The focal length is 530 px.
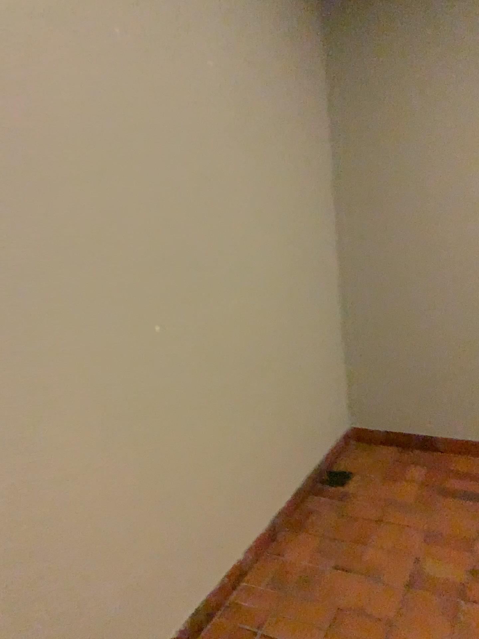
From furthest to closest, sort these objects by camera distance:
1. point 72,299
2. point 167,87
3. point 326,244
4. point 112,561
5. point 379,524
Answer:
point 326,244
point 379,524
point 167,87
point 112,561
point 72,299

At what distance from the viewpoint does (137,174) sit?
5.41 feet

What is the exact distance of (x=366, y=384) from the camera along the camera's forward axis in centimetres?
321

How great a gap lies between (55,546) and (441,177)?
2.45 meters

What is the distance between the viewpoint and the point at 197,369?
195 cm

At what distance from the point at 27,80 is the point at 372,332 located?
92.4 inches

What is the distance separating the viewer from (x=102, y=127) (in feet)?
4.97

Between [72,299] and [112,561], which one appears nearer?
[72,299]

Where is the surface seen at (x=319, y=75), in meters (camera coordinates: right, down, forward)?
(0.46, -1.35, 3.02)

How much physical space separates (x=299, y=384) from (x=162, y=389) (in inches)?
47.8

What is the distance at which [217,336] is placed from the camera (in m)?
2.08

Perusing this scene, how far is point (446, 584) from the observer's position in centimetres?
197

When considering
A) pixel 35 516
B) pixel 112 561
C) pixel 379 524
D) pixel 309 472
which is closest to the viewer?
pixel 35 516

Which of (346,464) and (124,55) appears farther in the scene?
(346,464)

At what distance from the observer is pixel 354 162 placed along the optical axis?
298 centimetres

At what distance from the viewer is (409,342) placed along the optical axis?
303 centimetres

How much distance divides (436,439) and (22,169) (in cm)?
268

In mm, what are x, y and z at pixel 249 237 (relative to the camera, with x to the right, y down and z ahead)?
(48, -329, 2328)

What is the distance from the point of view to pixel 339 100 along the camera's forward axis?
9.71 feet

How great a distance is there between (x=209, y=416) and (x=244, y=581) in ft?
2.20

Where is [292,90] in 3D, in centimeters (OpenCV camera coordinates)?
(28, -115, 275)

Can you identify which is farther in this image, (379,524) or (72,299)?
(379,524)

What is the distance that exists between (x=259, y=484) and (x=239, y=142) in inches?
59.3
